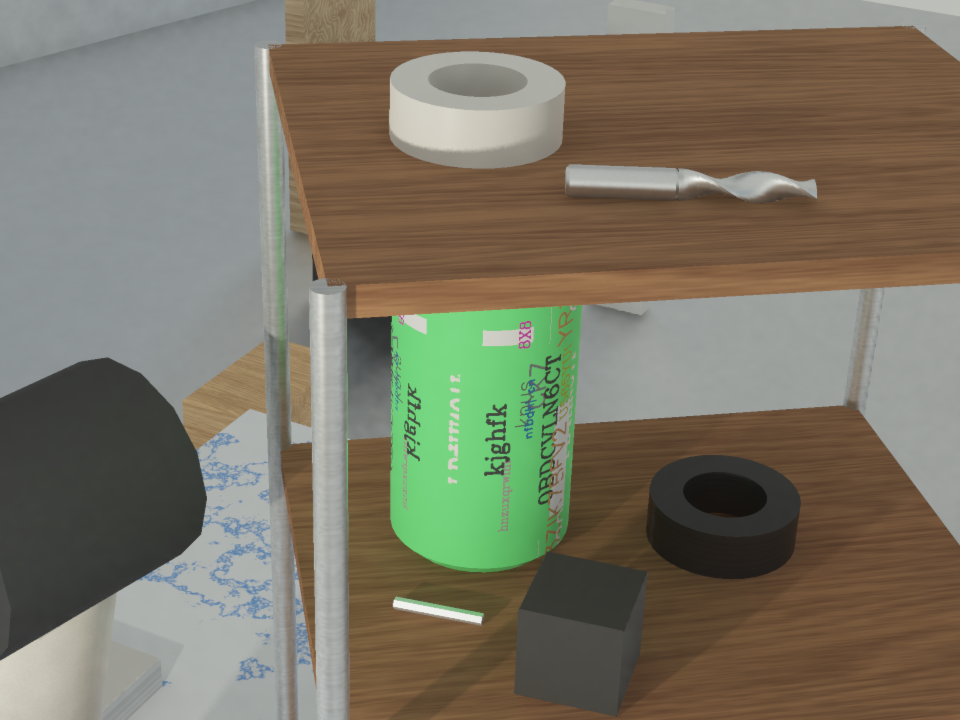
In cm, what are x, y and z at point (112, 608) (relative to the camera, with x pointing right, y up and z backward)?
(-13.8, -9.3, -64.9)

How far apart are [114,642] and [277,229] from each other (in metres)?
0.540

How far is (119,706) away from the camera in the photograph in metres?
1.084

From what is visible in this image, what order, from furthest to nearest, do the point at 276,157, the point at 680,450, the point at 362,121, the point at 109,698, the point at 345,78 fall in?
the point at 109,698, the point at 680,450, the point at 276,157, the point at 345,78, the point at 362,121

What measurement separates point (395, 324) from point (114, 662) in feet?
1.884

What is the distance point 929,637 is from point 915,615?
13 millimetres

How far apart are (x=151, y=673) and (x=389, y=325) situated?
1942 mm

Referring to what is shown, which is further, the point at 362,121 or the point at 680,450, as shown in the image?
the point at 680,450

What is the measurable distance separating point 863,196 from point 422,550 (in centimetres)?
21.5

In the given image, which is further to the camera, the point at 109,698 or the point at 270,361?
the point at 109,698

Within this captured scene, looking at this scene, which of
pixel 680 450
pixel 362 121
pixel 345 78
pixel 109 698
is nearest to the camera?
pixel 362 121

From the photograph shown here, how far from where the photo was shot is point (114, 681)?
1092 millimetres

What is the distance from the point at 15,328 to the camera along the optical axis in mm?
2980

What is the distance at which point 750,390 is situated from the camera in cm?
286.6

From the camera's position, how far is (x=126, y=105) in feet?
12.963

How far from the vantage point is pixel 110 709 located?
3.528 ft

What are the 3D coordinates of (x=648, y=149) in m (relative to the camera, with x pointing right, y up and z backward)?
(0.054, 0.068, -0.556)

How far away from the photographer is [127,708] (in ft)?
3.587

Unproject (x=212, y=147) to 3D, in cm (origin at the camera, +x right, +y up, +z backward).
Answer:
(-57.8, 45.9, -374.1)

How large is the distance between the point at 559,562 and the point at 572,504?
0.098 m

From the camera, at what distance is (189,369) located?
9.421ft

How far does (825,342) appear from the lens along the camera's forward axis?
3.026 m

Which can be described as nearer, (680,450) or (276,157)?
(276,157)
